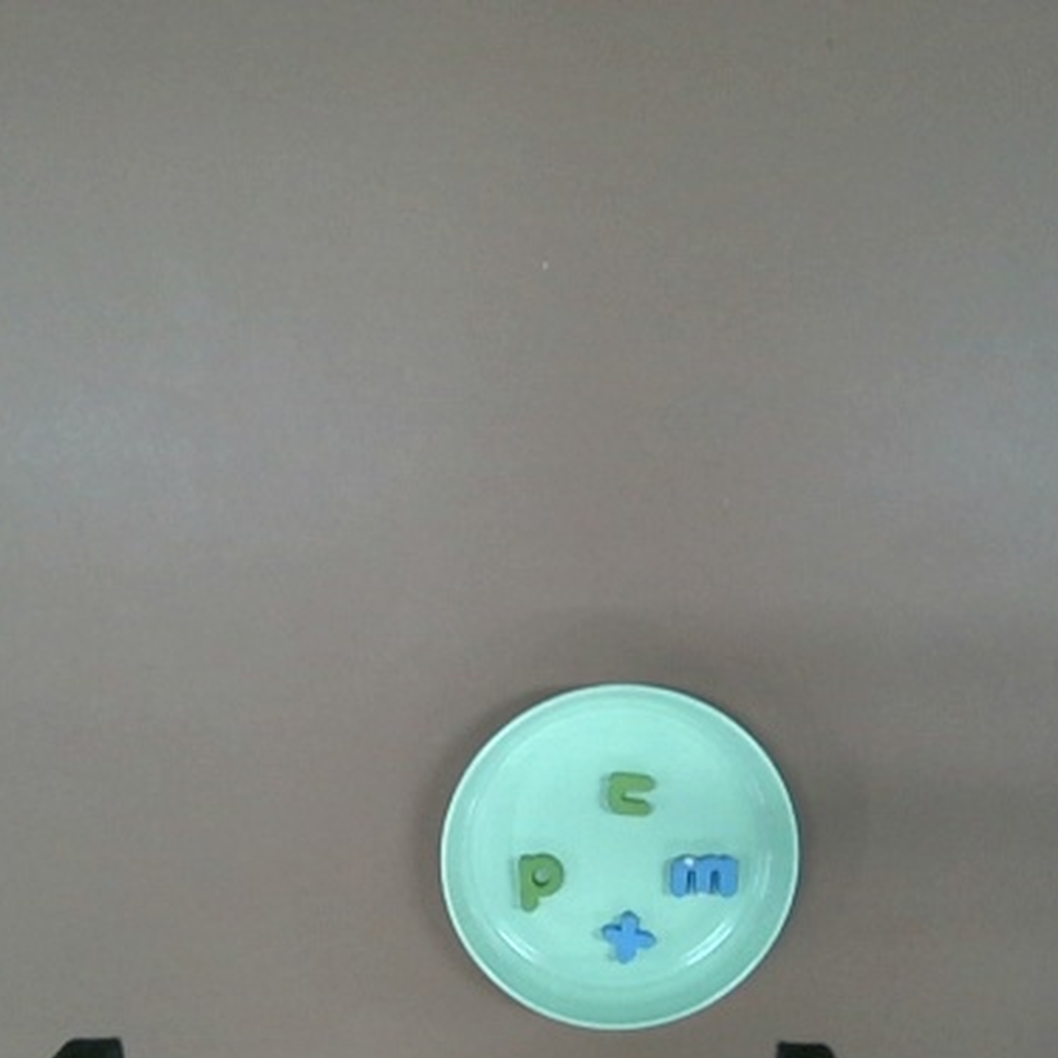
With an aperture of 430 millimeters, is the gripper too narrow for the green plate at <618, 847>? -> no
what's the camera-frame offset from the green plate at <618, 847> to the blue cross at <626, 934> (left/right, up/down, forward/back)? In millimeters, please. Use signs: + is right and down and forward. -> [5, 51, 1]
